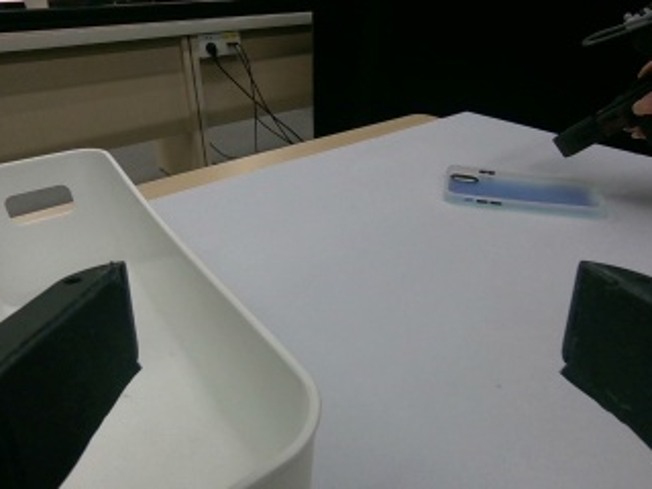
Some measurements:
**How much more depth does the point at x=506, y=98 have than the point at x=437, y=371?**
about 0.817 meters

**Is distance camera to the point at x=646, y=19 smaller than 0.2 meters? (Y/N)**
N

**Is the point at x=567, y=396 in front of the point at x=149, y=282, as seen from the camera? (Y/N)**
Y

